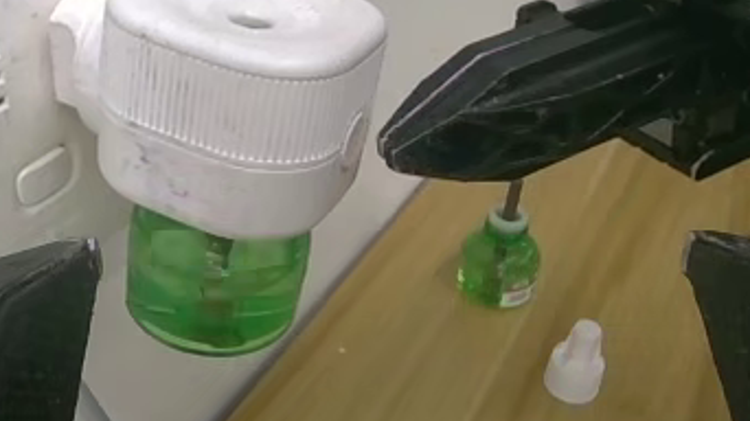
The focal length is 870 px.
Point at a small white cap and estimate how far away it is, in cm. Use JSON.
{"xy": [575, 360], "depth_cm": 42.6}
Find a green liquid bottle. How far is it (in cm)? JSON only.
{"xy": [211, 292], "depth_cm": 18.7}
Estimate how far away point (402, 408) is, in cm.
43.0
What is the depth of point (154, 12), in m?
0.167
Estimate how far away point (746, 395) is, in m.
0.091
